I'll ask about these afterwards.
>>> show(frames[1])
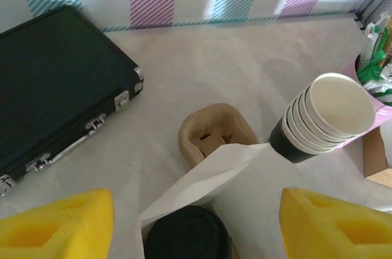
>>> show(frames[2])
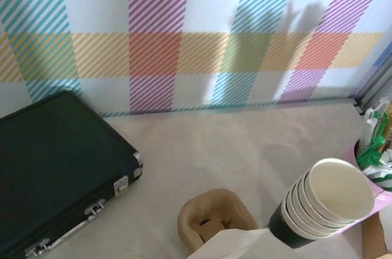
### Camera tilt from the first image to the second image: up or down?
Up

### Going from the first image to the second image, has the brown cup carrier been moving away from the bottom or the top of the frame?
The top

